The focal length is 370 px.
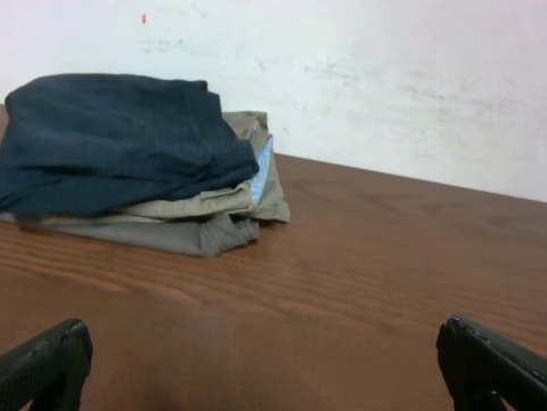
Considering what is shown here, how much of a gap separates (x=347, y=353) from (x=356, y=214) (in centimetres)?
23.1

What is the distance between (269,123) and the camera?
0.591 metres

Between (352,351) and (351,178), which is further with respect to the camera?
(351,178)

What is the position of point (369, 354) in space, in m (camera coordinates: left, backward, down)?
(-0.079, -0.305, 0.122)

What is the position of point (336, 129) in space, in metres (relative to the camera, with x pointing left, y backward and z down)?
(-0.101, -0.594, -0.121)

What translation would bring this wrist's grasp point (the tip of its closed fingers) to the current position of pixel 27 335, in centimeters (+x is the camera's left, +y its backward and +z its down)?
(17.3, -16.4, 5.9)

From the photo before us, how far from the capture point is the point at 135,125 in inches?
16.72

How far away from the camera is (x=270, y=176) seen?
0.477 m

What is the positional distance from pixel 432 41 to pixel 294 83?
0.661ft

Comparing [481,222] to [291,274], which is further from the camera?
[481,222]

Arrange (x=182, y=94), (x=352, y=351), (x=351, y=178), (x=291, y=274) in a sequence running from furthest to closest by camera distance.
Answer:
(x=351, y=178) > (x=182, y=94) > (x=291, y=274) > (x=352, y=351)

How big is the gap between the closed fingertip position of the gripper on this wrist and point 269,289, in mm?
256

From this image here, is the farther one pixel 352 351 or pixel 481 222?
pixel 481 222

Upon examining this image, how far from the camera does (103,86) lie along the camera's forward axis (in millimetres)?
476

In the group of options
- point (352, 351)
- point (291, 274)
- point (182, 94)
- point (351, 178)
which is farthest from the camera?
point (351, 178)

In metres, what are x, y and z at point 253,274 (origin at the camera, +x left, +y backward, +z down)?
(0.020, -0.360, 0.067)

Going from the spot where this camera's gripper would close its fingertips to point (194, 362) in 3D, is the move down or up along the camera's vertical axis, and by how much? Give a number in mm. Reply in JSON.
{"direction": "down", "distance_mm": 81}

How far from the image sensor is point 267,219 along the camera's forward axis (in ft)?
1.458

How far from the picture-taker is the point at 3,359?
0.068 meters

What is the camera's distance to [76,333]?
0.287 feet

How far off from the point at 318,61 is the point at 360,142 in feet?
0.480

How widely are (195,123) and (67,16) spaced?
10.13 inches

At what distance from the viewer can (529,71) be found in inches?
21.32

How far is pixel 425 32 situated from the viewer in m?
0.518

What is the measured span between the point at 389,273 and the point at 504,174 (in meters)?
0.370

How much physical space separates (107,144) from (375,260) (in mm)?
307

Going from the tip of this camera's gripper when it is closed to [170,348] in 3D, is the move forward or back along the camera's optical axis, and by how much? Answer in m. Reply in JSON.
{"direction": "forward", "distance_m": 0.178}
